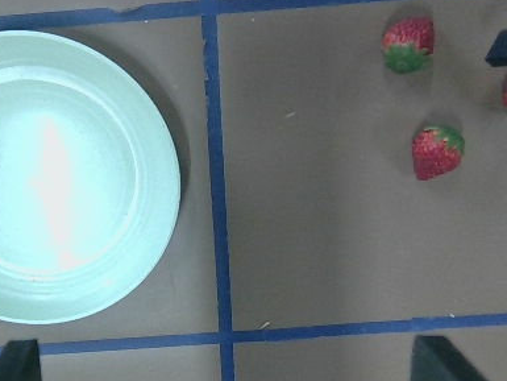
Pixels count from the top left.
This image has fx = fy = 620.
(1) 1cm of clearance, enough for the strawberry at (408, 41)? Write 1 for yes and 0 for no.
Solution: 0
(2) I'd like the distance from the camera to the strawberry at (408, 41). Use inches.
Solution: approximately 14.7in
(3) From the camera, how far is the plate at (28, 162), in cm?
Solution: approximately 41.7cm
